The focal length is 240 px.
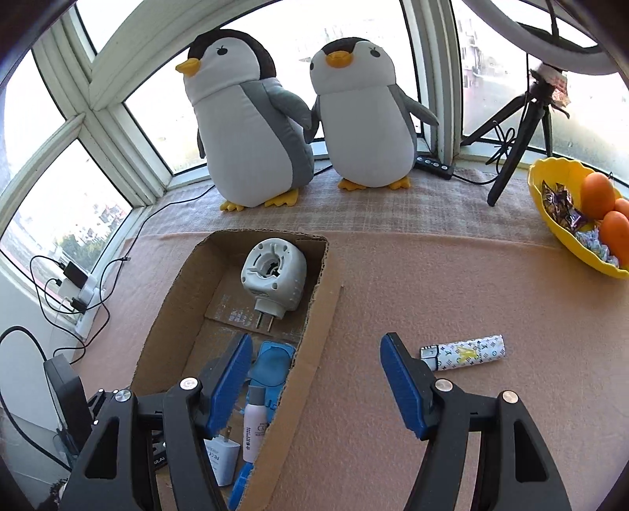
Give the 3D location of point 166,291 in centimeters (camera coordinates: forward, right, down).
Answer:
(33.2, -23.5, 2.8)

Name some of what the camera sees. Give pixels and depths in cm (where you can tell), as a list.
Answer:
- patterned lighter (464,352): 16.8 cm
- yellow bowl (566,240)
- cardboard box (315,315): 17.8 cm
- tripod (527,132)

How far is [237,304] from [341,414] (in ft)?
0.53

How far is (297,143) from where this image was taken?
30.4cm

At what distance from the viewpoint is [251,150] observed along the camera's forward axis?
0.29 m

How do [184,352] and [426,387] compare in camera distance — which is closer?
[426,387]

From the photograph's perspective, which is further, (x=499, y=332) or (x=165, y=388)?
(x=165, y=388)

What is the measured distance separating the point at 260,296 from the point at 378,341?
11.3 cm

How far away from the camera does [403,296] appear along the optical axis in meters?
0.22

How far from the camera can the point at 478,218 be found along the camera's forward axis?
246 mm

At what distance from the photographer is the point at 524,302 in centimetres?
17.5

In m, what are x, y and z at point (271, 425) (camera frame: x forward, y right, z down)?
(0.132, -0.028, 0.097)

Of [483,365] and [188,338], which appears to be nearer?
[483,365]

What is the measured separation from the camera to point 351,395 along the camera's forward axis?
0.19 metres

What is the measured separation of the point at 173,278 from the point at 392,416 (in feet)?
1.17

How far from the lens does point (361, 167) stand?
0.29 m

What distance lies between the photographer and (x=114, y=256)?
0.47 meters

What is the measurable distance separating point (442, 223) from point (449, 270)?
0.07 m
